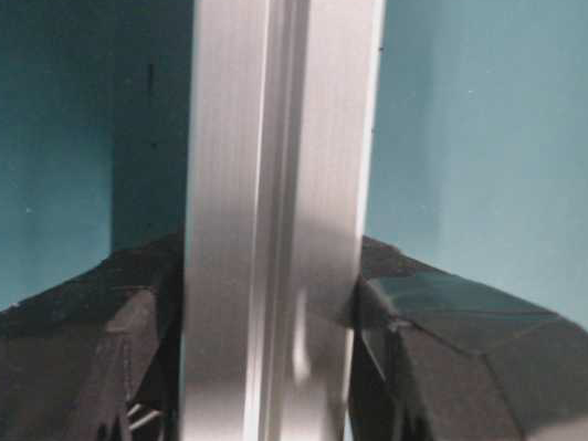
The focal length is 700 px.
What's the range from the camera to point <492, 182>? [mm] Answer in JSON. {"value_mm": 179}
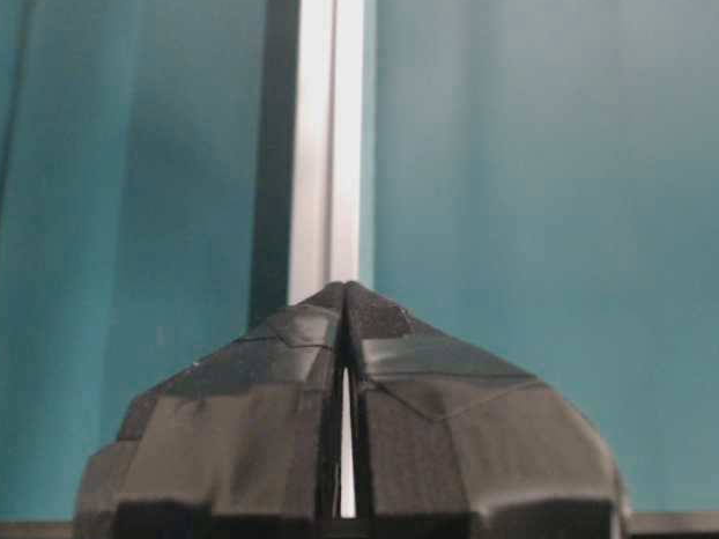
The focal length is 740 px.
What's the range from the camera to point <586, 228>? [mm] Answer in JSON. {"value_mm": 385}
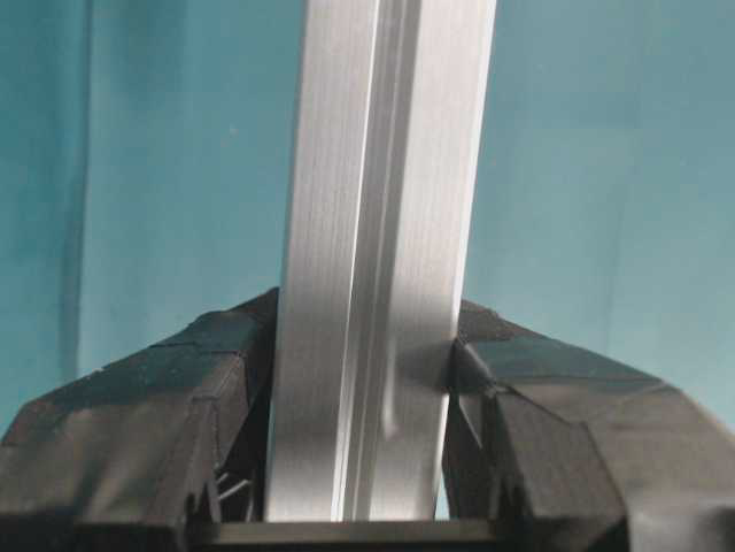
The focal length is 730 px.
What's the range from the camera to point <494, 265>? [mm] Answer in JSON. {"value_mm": 471}
